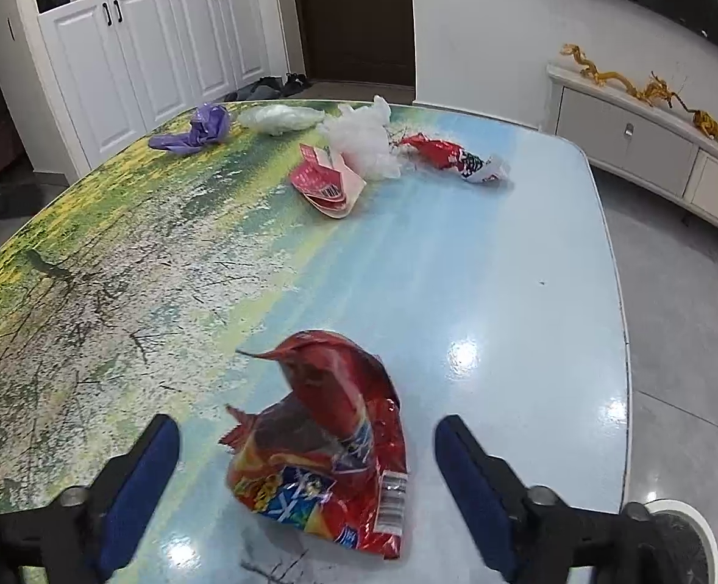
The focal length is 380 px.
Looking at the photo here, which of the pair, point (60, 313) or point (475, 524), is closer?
point (475, 524)

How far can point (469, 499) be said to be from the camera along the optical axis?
82 millimetres

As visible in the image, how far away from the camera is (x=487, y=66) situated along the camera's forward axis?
1353 millimetres

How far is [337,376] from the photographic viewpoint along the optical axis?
8.9cm

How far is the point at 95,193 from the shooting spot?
337mm

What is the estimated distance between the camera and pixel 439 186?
0.937 ft

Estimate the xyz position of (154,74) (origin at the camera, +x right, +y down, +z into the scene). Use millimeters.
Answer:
(-959, -1115, 1432)

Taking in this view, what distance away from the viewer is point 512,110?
4.708 feet

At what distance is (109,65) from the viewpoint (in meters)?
1.18

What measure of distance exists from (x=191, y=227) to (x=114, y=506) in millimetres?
238

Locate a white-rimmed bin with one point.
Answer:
(679, 512)

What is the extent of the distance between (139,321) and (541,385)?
0.22 m

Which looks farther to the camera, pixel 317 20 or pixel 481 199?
pixel 317 20

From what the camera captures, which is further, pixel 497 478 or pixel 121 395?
pixel 121 395

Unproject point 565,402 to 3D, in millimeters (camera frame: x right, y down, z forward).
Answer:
(100, 49, 153)

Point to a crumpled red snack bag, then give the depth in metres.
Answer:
(338, 402), 0.090 metres

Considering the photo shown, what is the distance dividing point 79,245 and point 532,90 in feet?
5.51

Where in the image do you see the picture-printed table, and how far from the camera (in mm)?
(497, 262), 221 mm

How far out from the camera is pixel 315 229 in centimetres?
24.9

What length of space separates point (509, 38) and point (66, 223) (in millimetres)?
1651
